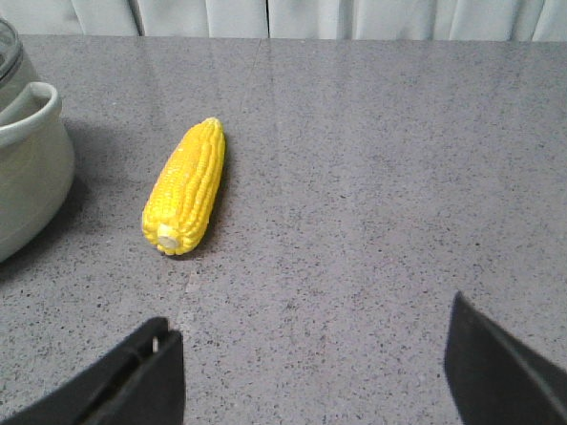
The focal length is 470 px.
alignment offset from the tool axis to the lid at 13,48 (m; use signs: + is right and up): [-0.228, +0.065]
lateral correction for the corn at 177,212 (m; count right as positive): -0.104
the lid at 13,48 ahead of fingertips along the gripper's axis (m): 0.288
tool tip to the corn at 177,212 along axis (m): 0.250
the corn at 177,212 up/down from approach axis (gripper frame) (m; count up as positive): -0.055
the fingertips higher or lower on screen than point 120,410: higher
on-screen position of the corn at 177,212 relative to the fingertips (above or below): above
